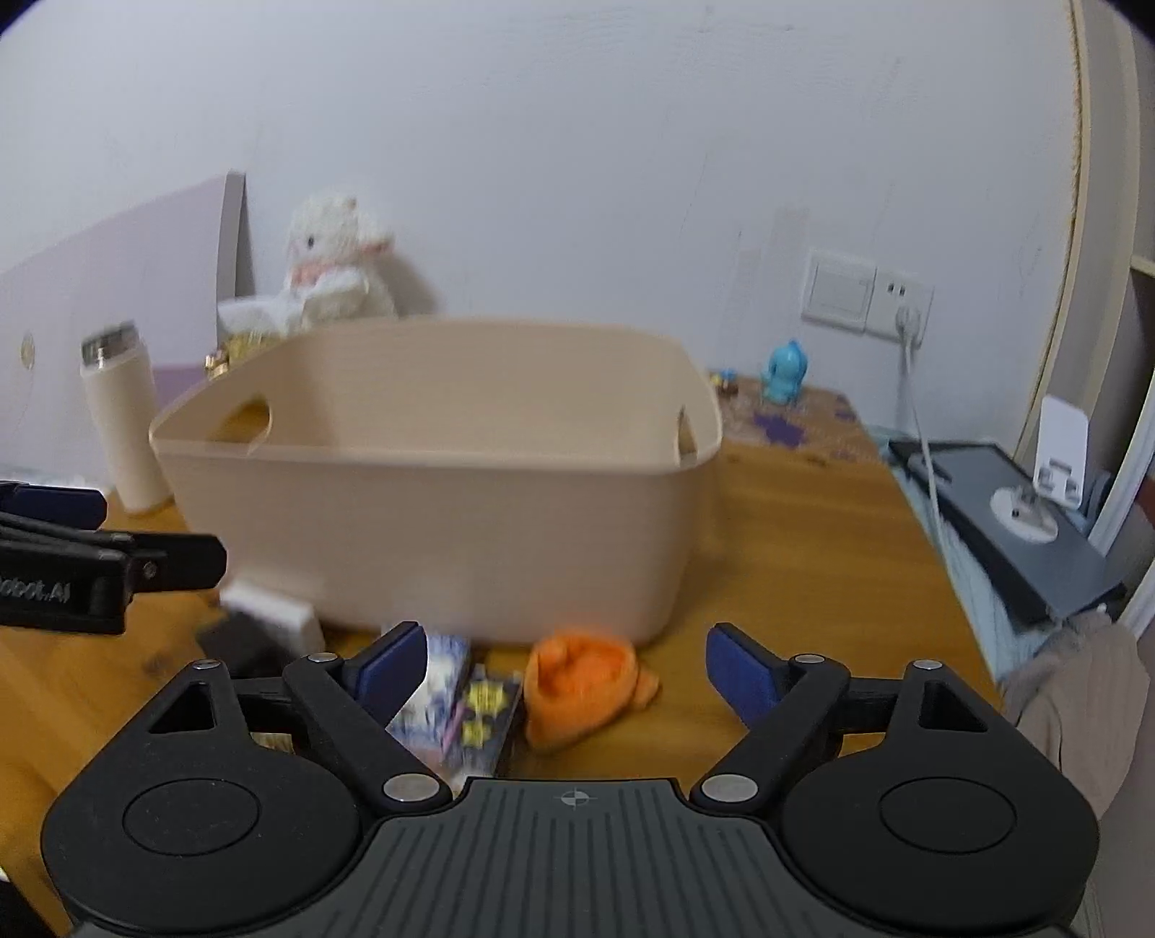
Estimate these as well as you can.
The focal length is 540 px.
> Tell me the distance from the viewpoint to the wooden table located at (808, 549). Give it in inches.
Roughly 13.9 in.
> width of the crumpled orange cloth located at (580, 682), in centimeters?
About 5.5 cm across.
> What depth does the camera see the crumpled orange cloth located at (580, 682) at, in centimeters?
Estimated at 22.9 cm.
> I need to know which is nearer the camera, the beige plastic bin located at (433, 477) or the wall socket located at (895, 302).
The closer one is the beige plastic bin.
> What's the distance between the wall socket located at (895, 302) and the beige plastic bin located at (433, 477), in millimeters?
Roughly 616 mm.
